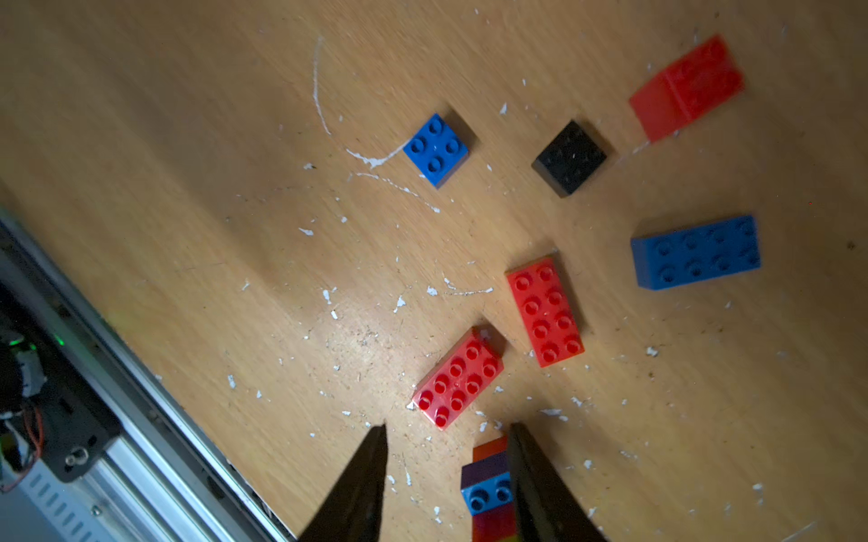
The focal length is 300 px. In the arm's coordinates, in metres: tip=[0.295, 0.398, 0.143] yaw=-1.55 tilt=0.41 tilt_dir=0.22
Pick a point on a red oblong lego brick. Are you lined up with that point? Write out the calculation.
Red oblong lego brick: pixel (468, 367)
Spot straight below the gripper: (457, 329)
Offset right in the image: about 0.009 m
Offset up in the image: about -0.020 m
Image right, in the arm's axes = (cos(yaw), sin(yaw)) = (cos(-1.55), sin(-1.55)) = (0.021, -1.000)
Image up, in the arm's axes = (-sin(yaw), cos(yaw)) = (1.000, 0.021)
Move = offset right * image right + offset up * image up = 0.009 * (0.021, -1.000) + (-0.020) * (1.000, 0.021) = (-0.020, -0.009) m
Goal = tip + move = (0.295, 0.398) + (-0.020, -0.009) = (0.275, 0.389) m
Length of the move = sqrt((-0.020)^2 + (-0.009)^2) = 0.022 m
Lined up (within 0.02 m)? 0.022 >= 0.02, so no
